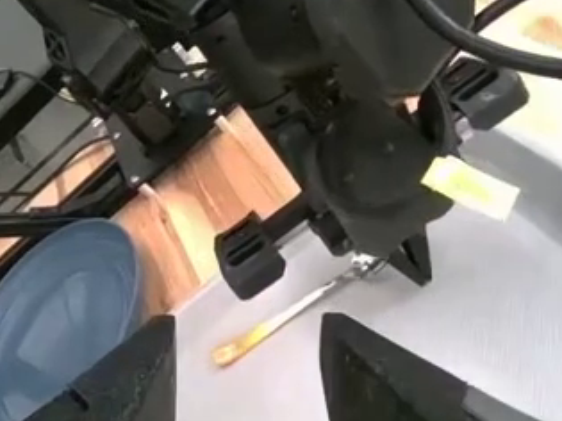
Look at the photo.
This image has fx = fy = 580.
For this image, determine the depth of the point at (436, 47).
Estimated at 21.8 cm.
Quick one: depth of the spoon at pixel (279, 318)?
The spoon at pixel (279, 318) sits about 41.9 cm away.
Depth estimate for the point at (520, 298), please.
34.4 cm.
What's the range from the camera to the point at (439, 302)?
Around 36.7 cm.
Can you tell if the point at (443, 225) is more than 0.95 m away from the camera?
Nope
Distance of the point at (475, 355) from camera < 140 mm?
Nope
